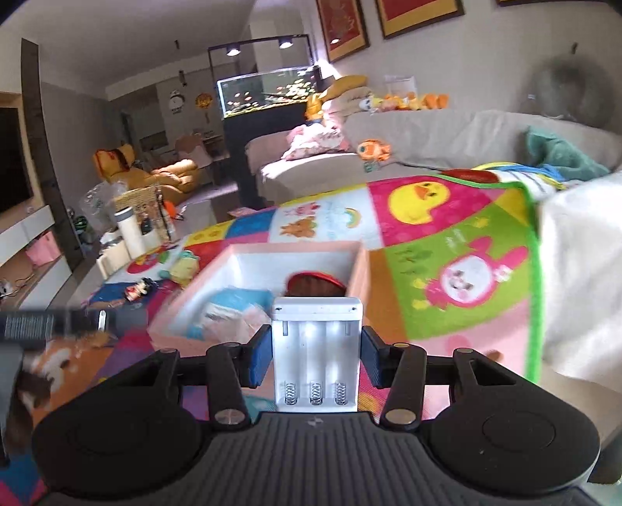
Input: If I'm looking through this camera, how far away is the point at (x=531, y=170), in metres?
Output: 0.471 metres
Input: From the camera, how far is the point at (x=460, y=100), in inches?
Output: 44.3 inches
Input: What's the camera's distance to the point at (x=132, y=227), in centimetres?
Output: 76.5 centimetres
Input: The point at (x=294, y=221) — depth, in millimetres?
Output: 552 millimetres
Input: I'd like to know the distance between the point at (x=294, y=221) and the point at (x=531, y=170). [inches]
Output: 20.5 inches
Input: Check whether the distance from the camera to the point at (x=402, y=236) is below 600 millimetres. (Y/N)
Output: Y
